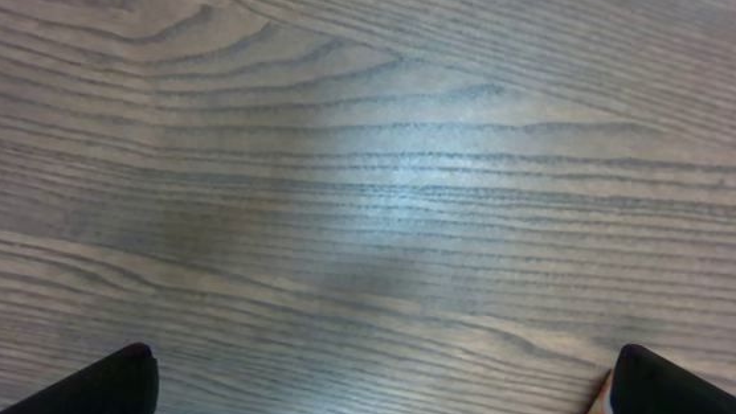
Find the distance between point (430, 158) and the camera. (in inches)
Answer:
8.6 in
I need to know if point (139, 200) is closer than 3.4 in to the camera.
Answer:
no
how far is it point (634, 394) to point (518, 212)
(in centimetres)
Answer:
15.2 cm
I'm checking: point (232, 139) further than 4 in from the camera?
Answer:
yes
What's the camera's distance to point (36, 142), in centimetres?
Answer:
19.8 cm
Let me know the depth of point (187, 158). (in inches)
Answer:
8.1 in
